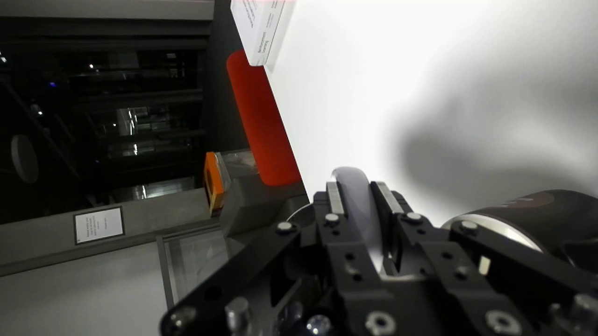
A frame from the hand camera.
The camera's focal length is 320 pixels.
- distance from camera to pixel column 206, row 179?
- Approx. 240.3 centimeters.
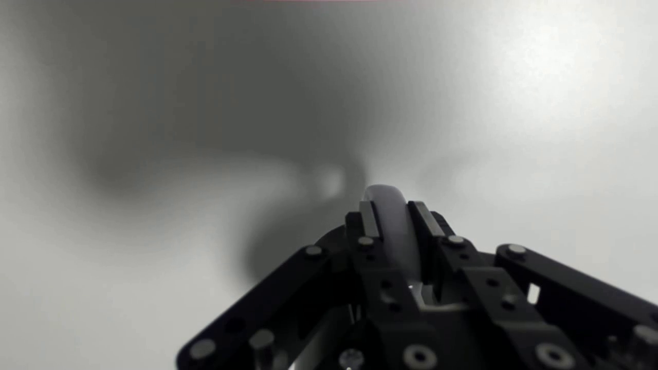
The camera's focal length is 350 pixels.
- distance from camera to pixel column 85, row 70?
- Approx. 20.7 centimeters.
